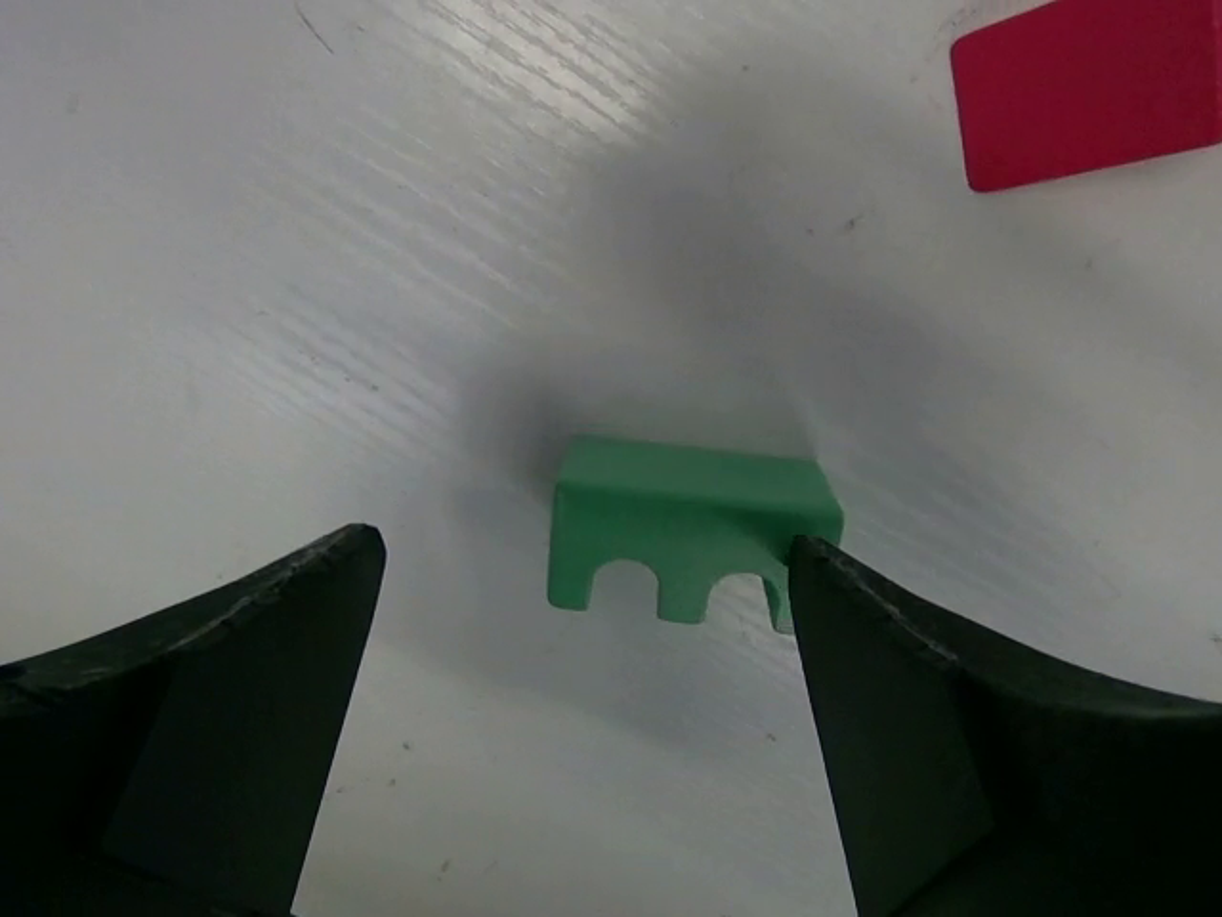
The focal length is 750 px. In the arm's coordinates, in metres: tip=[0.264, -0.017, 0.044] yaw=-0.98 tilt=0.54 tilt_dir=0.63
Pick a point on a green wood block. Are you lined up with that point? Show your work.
Green wood block: pixel (701, 516)
Going straight down, the gripper lands at: (582, 536)
Offset right in the picture: about 0.024 m
Offset up in the picture: about 0.005 m
Picture right, in the arm's axes = (cos(yaw), sin(yaw)) = (cos(-0.98), sin(-0.98)) = (0.557, -0.830)
Picture up, in the arm's axes = (-sin(yaw), cos(yaw)) = (0.830, 0.557)
Move = offset right * picture right + offset up * picture up = 0.024 * (0.557, -0.830) + 0.005 * (0.830, 0.557) = (0.018, -0.017) m
New position = tip + move = (0.264, -0.017) + (0.018, -0.017) = (0.282, -0.034) m
Distance to move = sqrt(0.018^2 + (-0.017)^2) = 0.025 m
Lined up (within 0.02 m)? 0.025 >= 0.02, so no
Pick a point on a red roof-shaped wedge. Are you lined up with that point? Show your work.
Red roof-shaped wedge: pixel (1072, 86)
Going straight down, the gripper lands at: (582, 536)
Offset right in the picture: about 0.087 m
Offset up in the picture: about 0.085 m
Picture right, in the arm's axes = (cos(yaw), sin(yaw)) = (cos(-0.98), sin(-0.98)) = (0.557, -0.830)
Picture up, in the arm's axes = (-sin(yaw), cos(yaw)) = (0.830, 0.557)
Move = offset right * picture right + offset up * picture up = 0.087 * (0.557, -0.830) + 0.085 * (0.830, 0.557) = (0.119, -0.025) m
New position = tip + move = (0.264, -0.017) + (0.119, -0.025) = (0.383, -0.042) m
Distance to move = sqrt(0.119^2 + (-0.025)^2) = 0.122 m
Lined up (within 0.02 m)? 0.122 >= 0.02, so no
